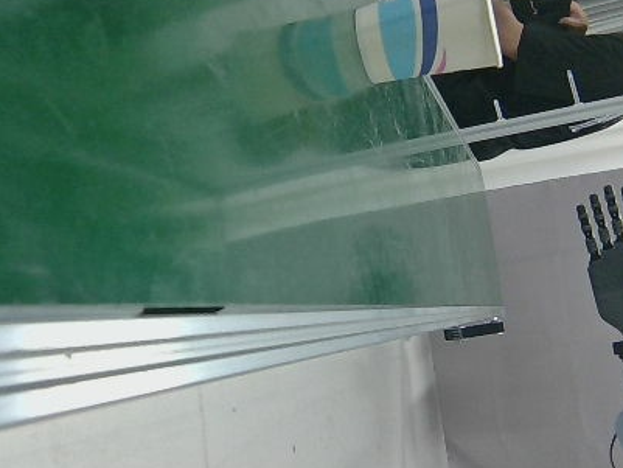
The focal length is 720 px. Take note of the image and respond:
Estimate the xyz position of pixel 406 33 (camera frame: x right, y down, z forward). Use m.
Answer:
(0.063, -0.135, 0.484)

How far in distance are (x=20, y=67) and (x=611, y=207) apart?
4.305 feet

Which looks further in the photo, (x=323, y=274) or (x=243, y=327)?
(x=323, y=274)

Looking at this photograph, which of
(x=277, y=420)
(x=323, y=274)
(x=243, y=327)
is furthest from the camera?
(x=277, y=420)

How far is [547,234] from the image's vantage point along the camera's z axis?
163.2cm

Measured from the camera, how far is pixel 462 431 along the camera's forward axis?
1675 mm

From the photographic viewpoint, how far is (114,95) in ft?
0.55

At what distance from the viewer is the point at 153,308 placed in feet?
0.56

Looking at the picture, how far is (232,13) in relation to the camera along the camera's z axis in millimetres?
253

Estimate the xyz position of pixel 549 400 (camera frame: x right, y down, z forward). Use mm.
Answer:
(522, 366, 1612)

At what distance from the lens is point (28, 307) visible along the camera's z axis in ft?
0.43

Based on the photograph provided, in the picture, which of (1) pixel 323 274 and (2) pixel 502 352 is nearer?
(1) pixel 323 274

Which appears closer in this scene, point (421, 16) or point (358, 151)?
point (358, 151)

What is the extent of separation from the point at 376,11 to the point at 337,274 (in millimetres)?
234

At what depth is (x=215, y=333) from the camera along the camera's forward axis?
0.661 ft

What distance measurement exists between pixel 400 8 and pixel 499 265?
4.118 feet

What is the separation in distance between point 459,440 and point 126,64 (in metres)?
1.64

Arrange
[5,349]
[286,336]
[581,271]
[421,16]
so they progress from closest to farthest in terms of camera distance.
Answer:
[5,349]
[286,336]
[421,16]
[581,271]

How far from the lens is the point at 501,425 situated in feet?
5.40

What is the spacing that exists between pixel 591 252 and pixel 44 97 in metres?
1.31

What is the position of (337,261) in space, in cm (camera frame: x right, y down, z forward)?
(1.2, 1.3, 33.5)

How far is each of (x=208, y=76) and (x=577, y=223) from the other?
59.85 inches

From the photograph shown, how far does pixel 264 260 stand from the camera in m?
0.25
